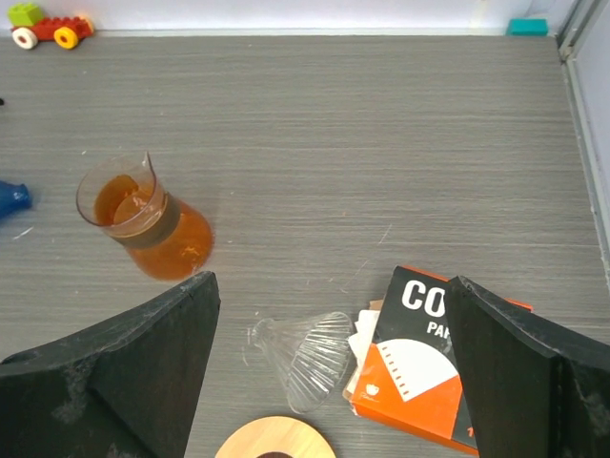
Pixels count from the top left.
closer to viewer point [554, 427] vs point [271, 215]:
Point [554, 427]
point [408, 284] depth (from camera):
37.8 cm
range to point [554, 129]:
49.3 cm
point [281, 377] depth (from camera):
40.6 cm
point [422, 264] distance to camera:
44.4 cm
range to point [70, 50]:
64.9 cm
